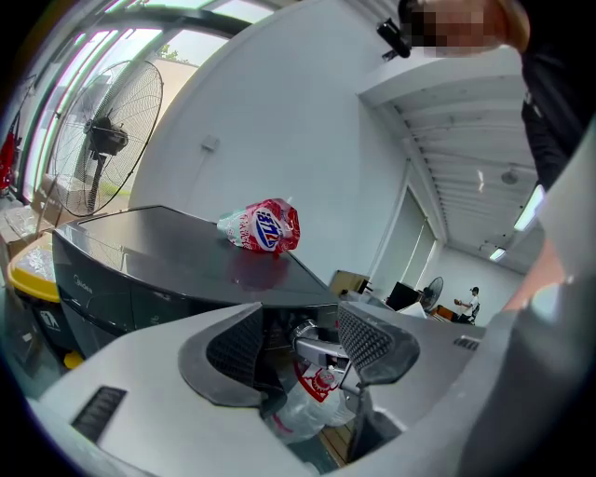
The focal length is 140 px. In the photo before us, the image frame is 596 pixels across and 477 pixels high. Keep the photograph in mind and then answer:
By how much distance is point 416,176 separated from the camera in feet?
5.780

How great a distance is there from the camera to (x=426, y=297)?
7.009ft

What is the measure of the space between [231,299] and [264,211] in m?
0.314

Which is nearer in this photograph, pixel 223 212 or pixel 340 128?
pixel 223 212

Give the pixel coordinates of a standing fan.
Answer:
(107, 141)

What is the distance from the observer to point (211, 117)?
2.007 feet

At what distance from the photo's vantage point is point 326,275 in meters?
1.338

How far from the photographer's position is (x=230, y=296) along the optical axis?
18.4 centimetres

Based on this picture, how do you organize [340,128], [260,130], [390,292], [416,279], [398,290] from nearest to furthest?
[260,130] < [340,128] < [398,290] < [390,292] < [416,279]

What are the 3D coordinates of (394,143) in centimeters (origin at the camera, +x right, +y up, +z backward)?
(115.2, 116.0, -136.1)

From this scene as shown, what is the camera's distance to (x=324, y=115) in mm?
903

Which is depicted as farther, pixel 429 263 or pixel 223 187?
pixel 429 263

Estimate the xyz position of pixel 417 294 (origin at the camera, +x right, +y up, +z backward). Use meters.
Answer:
(1.690, -0.840, -1.612)

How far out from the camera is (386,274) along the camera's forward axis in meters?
2.222

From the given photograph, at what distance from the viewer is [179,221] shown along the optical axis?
387 mm

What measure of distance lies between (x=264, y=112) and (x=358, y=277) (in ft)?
5.820

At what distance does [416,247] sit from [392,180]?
85.58 inches

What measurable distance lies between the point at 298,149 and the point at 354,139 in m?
0.595

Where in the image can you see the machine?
(141,271)
